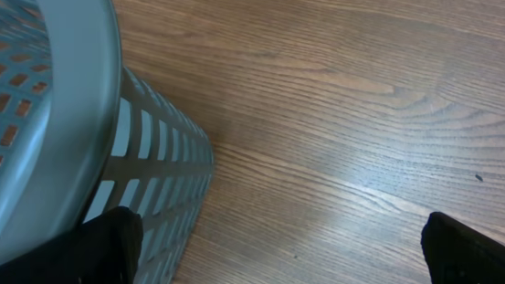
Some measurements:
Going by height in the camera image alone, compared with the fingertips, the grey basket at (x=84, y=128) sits higher.
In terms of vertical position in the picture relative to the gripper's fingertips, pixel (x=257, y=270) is further down.
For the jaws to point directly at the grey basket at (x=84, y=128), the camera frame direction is up.
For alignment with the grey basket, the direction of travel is left.
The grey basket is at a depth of 0.079 metres.
